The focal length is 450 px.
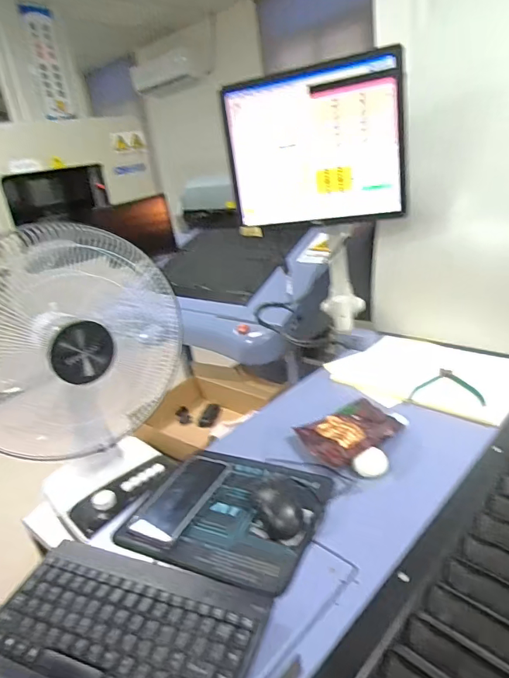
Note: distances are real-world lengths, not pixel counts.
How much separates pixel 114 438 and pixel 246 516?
54.8 cm

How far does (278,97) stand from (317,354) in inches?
38.68

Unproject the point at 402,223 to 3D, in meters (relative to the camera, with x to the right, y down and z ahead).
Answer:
(0.332, -0.259, 1.011)

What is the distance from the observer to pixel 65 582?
0.510m

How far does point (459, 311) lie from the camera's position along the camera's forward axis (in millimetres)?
978

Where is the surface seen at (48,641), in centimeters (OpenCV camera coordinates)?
(-20.7, 30.4, 45.3)

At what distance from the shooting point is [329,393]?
0.862 meters

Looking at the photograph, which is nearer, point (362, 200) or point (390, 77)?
point (390, 77)

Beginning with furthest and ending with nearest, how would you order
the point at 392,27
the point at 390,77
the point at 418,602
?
the point at 392,27, the point at 390,77, the point at 418,602

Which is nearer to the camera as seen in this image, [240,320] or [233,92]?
[233,92]

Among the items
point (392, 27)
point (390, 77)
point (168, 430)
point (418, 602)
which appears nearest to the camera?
point (418, 602)

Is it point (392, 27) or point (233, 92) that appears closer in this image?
point (233, 92)

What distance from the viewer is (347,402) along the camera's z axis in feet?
2.724

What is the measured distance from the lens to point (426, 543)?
1.749ft

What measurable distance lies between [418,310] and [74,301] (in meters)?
0.776

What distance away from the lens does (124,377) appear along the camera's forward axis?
3.224ft

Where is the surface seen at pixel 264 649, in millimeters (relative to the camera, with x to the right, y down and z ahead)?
(10, 300, 434)

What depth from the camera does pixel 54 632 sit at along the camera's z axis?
45.9cm

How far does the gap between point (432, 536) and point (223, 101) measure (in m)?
0.884

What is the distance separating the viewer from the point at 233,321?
173.7 centimetres

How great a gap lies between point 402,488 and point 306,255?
4.357 ft

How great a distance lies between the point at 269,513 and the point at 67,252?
652 millimetres

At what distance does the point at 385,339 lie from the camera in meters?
1.025
